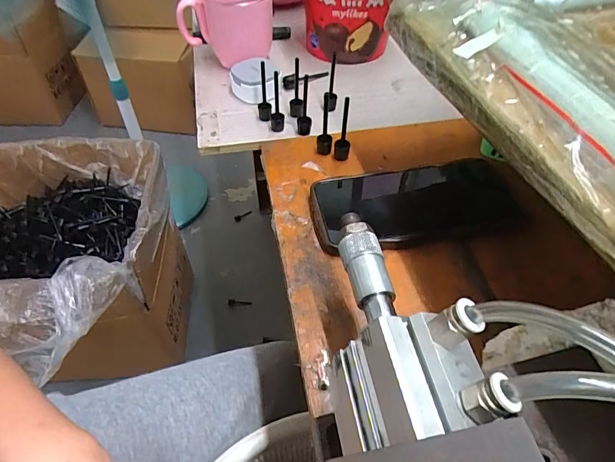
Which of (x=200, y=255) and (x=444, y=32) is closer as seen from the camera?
(x=444, y=32)

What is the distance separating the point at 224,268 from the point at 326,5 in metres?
0.88

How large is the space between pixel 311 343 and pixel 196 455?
200 millimetres

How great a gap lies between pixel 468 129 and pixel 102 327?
0.68 metres

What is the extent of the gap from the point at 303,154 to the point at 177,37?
45.85 inches

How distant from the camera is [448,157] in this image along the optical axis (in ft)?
1.29

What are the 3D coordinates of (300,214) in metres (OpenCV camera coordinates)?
(-0.007, -0.014, 0.352)

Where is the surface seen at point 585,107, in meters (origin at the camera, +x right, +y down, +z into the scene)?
(0.128, -0.057, 0.196)

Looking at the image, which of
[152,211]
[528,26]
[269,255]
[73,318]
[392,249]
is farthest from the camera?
[269,255]

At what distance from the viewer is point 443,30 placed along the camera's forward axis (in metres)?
0.27

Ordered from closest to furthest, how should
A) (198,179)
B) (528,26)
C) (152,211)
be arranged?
1. (528,26)
2. (152,211)
3. (198,179)

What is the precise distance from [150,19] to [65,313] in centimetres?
113.6

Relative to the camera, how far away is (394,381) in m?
0.17

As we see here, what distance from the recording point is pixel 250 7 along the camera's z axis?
18.02 inches

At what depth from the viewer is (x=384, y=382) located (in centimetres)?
17.1

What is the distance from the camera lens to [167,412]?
15.13 inches

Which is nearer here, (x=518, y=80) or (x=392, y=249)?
(x=518, y=80)

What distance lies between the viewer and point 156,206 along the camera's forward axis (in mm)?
754

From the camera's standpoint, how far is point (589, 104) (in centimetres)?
19.6

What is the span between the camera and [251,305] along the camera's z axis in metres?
1.11

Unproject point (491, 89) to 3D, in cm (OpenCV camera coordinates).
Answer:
(10.2, -7.9, 23.3)

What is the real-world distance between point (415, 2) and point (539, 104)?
141 mm
